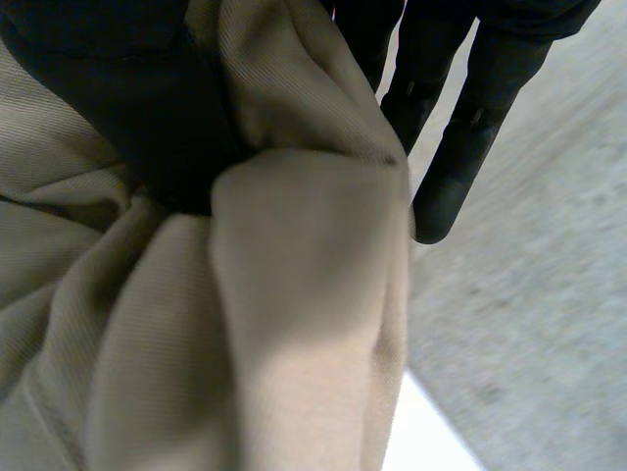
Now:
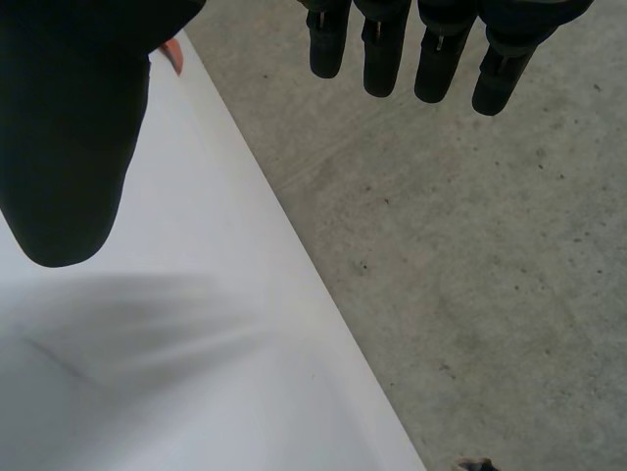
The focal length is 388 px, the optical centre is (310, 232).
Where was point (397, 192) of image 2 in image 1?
[515, 292]
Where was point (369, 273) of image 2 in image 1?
[501, 399]
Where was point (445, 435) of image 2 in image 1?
out of view
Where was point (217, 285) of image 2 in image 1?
out of view
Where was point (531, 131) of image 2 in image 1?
out of view
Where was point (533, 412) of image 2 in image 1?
out of view
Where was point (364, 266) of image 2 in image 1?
[493, 390]
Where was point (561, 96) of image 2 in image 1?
out of view
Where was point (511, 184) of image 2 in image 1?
out of view
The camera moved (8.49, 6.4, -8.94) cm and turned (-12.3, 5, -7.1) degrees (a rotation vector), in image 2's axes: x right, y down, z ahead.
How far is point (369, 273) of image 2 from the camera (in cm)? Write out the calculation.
In image 1: (501, 399)
Lens distortion: small
Corrected for the turn = (501, 399) rotated by (12.3, -5, 7.1) degrees = (435, 321)
Parallax in x = 435 - 369 = 66 px
Pixels from centre = 435 - 310 = 125 px
Depth = (focal length * move right - pixels from centre * move ahead) / parallax = (388 * 8.49 - 125 * (-8.94)) / 66 = (3294.12 - (-1117.5)) / 66 = 4411.62 / 66 = 66.8 cm
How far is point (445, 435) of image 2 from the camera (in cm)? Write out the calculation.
In image 1: out of view, so can't triangulate
Depth by eye ≈ 59.4 cm
